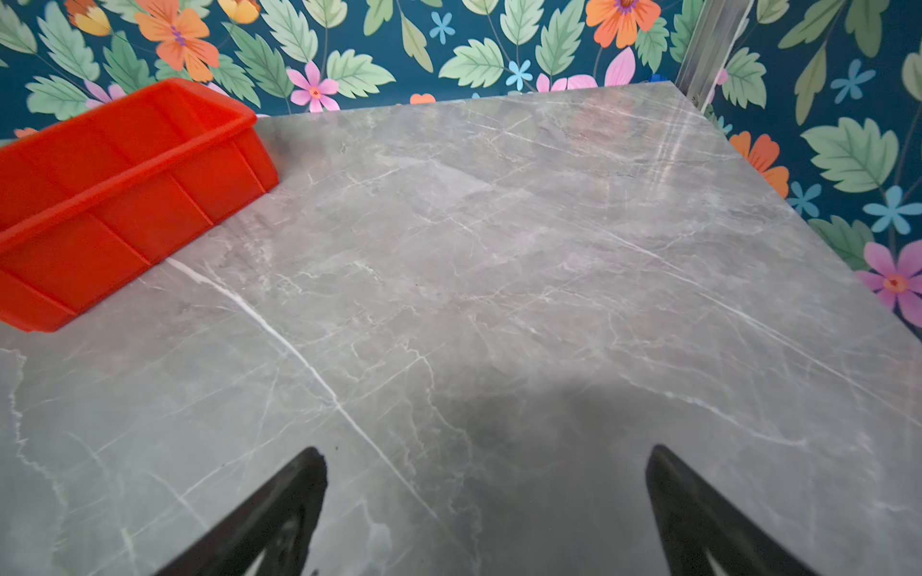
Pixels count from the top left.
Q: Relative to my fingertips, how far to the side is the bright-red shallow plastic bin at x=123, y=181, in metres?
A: 0.224m left
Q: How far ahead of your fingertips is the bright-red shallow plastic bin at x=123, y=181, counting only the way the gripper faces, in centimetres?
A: About 14.8cm
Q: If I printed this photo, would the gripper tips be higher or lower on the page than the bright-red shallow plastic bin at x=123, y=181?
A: Lower
